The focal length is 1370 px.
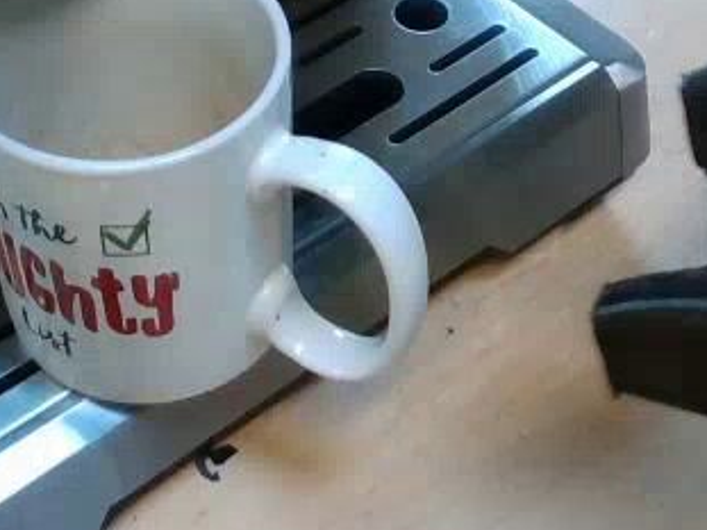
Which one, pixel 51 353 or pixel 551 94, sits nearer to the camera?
pixel 51 353

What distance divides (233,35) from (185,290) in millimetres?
66

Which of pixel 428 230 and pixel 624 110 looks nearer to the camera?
pixel 428 230

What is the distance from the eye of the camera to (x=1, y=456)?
0.36 metres

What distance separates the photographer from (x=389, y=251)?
1.050ft

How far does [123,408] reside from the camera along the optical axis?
37.7 cm

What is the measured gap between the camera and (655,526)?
418mm

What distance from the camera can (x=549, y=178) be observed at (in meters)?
0.46

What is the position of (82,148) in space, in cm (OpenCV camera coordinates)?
(-6.8, -2.9, 34.8)

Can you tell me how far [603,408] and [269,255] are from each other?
14.6 cm

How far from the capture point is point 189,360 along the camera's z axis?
36.0cm

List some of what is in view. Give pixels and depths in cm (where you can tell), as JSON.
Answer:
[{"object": "drip tray", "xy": [558, 69], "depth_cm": 45.9}, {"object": "mug", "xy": [126, 160]}]

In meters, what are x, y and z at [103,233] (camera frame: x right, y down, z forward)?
(-0.057, -0.007, 0.314)

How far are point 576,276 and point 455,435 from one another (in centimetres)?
8.0

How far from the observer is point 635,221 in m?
0.50

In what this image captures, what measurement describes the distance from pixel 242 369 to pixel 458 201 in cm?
9.7

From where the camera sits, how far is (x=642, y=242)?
1.606 ft
